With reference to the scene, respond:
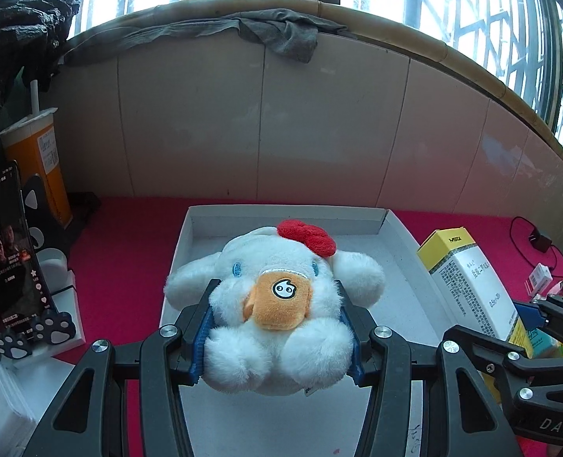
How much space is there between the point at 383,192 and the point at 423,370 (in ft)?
1.141

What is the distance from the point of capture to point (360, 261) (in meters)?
0.129

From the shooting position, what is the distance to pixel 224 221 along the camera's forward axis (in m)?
0.270

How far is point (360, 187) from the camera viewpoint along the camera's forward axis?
36.3 centimetres

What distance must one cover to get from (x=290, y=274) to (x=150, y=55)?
31.4 centimetres

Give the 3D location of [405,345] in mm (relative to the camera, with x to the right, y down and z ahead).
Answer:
(43, 40, 69)

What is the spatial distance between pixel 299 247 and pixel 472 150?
43.3 cm

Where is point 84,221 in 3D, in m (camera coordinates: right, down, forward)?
(-0.273, -0.010, 0.254)

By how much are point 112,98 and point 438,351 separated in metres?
0.405

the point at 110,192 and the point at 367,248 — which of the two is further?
the point at 110,192

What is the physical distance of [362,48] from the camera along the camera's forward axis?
0.236 metres

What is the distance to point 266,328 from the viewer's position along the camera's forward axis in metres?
0.084

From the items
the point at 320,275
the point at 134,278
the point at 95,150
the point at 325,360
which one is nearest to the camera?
the point at 325,360

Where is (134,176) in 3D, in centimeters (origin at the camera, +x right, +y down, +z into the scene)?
(-22.3, -8.0, 31.3)

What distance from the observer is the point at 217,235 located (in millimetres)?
279

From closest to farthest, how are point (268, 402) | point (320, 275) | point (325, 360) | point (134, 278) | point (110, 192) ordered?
point (325, 360) → point (320, 275) → point (268, 402) → point (134, 278) → point (110, 192)

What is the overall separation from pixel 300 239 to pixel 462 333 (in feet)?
0.351

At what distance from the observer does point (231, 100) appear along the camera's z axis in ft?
0.886

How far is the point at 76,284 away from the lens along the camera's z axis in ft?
0.623

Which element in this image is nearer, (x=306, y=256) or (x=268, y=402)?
(x=306, y=256)

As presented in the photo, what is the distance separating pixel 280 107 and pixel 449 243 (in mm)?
253

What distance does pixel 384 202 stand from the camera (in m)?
0.383

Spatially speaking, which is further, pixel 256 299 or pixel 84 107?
pixel 84 107
